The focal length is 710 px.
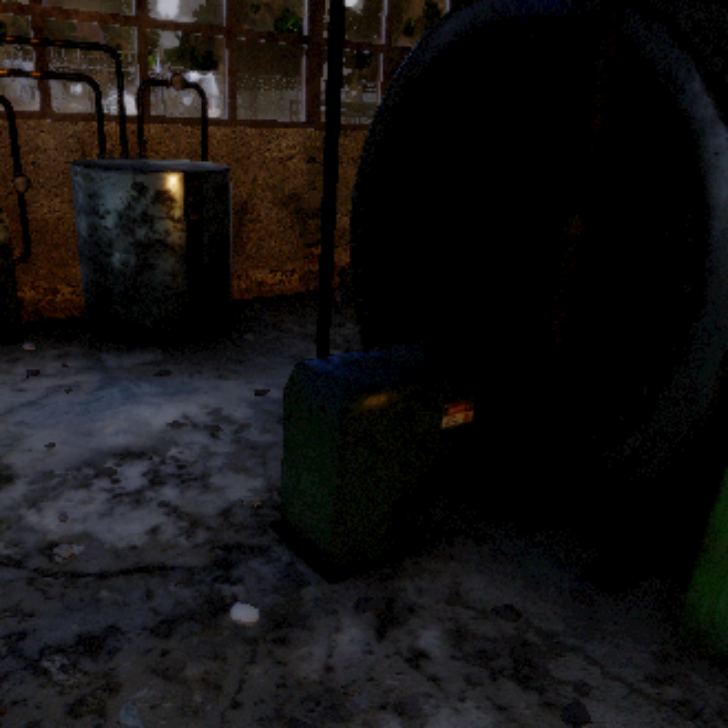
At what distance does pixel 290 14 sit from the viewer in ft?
125

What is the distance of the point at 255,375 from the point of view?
8.32 meters

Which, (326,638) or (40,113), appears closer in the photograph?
(326,638)

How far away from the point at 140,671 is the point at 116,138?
801 cm

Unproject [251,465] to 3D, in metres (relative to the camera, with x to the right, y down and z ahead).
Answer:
(-1.01, 0.92, 6.15)

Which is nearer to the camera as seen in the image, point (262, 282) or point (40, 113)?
point (40, 113)

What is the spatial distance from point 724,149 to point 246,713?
12.5 ft

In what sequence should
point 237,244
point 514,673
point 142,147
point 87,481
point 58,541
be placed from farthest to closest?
point 237,244 → point 142,147 → point 87,481 → point 58,541 → point 514,673

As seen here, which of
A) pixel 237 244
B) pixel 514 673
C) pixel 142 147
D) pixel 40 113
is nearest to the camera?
pixel 514 673

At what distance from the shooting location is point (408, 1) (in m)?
32.1

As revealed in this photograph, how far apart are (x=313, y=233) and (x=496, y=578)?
835 centimetres

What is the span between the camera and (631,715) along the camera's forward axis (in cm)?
372

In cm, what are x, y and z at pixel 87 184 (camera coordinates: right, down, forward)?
(-333, -210, 854)

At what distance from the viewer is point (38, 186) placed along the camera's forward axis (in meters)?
9.40

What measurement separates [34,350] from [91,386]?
59.7 inches

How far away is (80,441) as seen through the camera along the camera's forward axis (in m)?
6.38

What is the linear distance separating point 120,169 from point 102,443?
3.59m

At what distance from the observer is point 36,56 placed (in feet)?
29.6

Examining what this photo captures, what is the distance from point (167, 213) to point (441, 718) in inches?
266

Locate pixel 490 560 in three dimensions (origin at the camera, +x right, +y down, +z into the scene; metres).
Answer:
(0.89, 1.43, 5.01)

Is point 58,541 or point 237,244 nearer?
point 58,541

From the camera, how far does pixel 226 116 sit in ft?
35.2

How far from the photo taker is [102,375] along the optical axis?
26.3 feet
